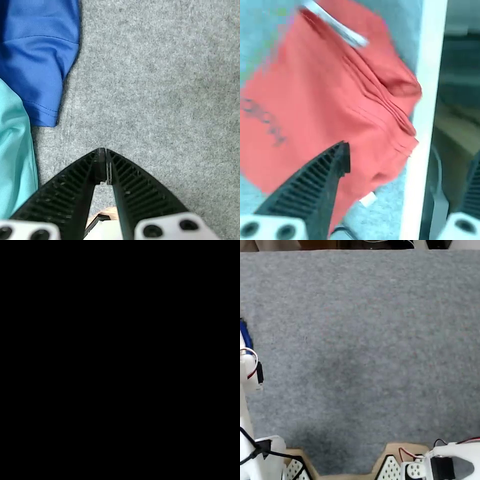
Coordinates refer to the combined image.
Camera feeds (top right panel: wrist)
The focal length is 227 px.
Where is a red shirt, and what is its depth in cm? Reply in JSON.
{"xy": [321, 100], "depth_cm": 20.6}
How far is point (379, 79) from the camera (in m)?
0.201
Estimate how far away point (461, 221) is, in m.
0.073
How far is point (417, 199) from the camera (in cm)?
22.3
